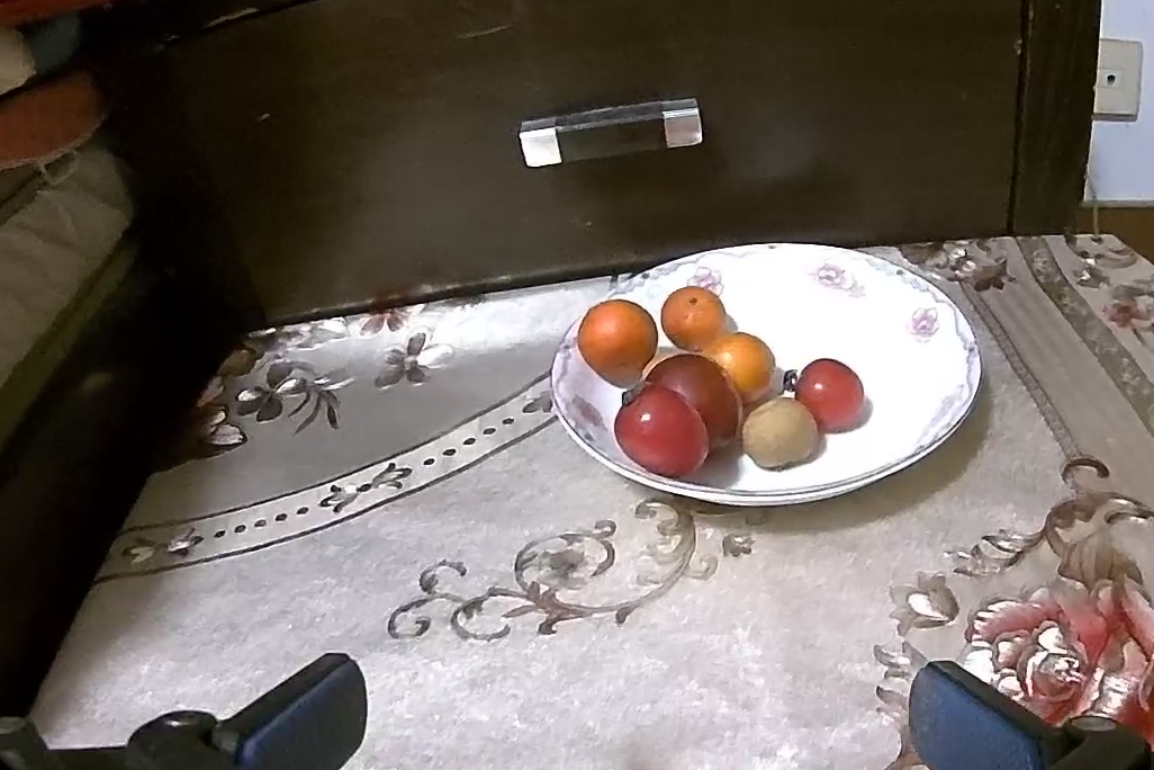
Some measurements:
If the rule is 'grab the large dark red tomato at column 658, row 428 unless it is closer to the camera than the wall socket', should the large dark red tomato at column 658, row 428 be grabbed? No
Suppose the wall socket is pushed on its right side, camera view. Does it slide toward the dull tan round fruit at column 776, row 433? Yes
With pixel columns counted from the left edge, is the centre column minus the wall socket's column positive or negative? Negative
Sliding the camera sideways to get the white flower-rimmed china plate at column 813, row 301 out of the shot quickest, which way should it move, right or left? Left
